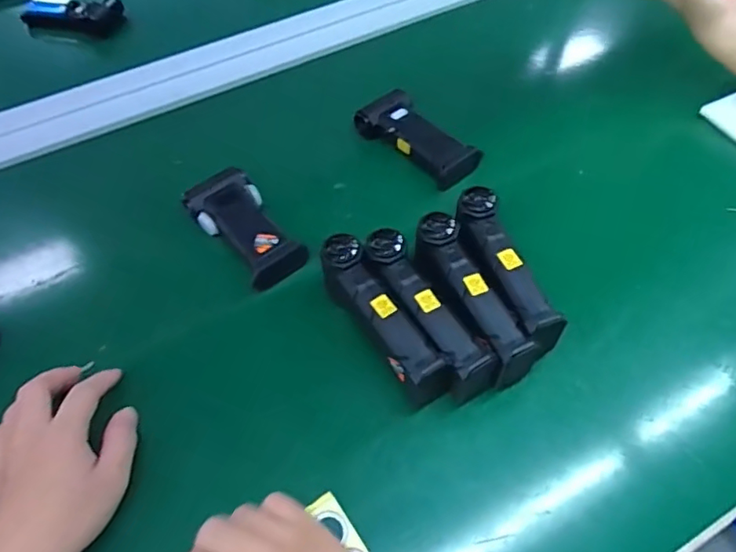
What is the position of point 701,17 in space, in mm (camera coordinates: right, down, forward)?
(384, -298, 612)

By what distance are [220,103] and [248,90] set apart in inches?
1.88

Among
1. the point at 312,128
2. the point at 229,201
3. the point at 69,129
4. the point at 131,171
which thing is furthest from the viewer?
the point at 312,128

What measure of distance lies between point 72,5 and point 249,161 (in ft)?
1.13

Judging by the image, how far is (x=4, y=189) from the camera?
795 mm

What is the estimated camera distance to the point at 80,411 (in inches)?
16.40

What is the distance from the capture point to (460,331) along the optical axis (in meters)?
0.42

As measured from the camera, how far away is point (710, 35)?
61.5cm

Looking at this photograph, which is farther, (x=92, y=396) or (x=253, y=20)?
(x=253, y=20)

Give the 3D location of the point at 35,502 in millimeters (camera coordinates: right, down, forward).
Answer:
(-226, 154, 361)

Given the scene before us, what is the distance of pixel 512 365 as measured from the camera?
418 mm

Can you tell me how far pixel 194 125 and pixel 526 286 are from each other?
0.57m

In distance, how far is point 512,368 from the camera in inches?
16.59

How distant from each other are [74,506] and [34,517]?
0.02m

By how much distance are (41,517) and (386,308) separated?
0.28 m

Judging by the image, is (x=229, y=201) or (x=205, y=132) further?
(x=205, y=132)

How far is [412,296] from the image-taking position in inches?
17.47

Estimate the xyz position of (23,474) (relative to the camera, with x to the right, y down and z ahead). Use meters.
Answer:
(-0.241, 0.139, 0.372)

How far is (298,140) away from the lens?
938mm

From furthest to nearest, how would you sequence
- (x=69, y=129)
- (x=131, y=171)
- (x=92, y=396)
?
(x=131, y=171) > (x=69, y=129) > (x=92, y=396)

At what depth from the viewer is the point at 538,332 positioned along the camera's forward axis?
0.42 metres

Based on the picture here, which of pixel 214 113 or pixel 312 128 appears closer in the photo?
pixel 214 113

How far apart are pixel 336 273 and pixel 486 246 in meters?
0.14
